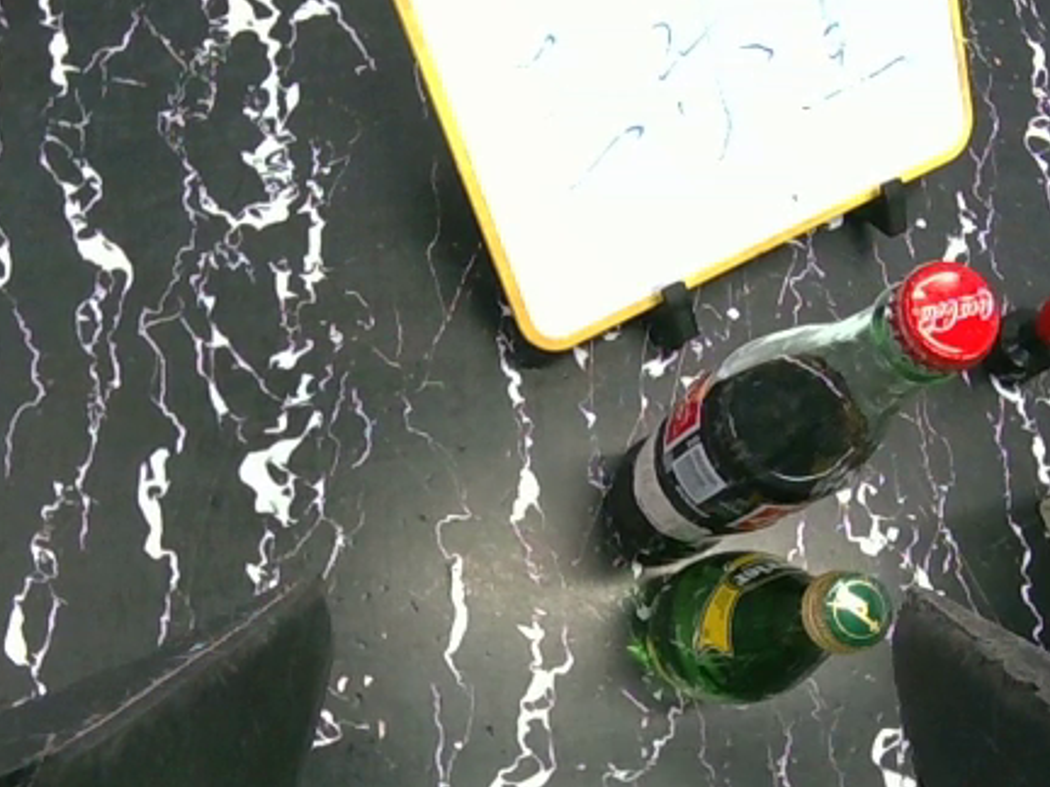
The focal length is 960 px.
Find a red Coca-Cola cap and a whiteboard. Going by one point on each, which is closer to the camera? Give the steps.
Red Coca-Cola cap: at (946, 307), depth ≈ 22.7 cm
Whiteboard: at (676, 76), depth ≈ 45.6 cm
Compare the depths: 22.7 < 45.6
Closer: red Coca-Cola cap
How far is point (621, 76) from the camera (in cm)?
44.4
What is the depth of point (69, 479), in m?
0.442
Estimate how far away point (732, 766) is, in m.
0.481
